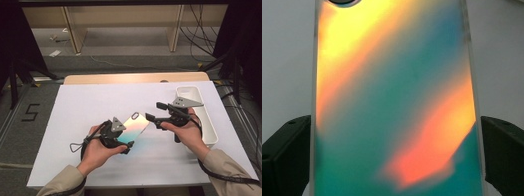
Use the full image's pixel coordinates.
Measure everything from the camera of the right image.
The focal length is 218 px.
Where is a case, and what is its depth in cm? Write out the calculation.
Pixel: (398, 117)
Opposite edges: (315, 113), (475, 113)
Size in the image = 475 - 315 = 160 px
True size ≈ 6.2 cm
Depth = focal length × true size / size in the image = 218 × 6.2 / 160 = 8.4 cm
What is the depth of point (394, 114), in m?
0.08
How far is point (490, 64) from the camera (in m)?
0.21
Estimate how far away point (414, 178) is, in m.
0.08
